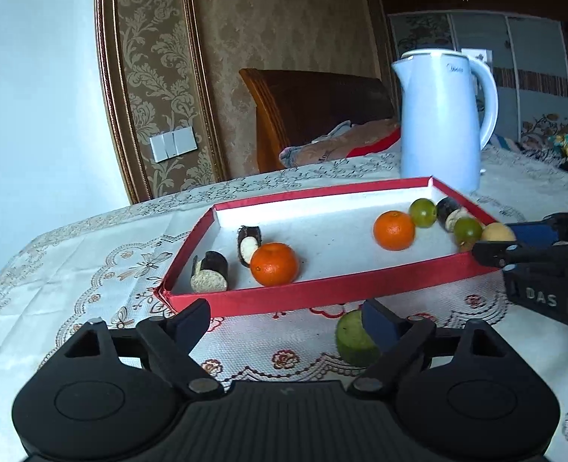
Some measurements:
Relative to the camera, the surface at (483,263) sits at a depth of 160 mm.
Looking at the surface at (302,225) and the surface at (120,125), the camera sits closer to the surface at (302,225).
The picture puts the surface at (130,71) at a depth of 701 mm.
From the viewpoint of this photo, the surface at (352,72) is 1929 mm away.
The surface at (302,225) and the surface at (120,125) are 722 mm apart.
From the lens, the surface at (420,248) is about 262 mm away.
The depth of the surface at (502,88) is 2257 mm.
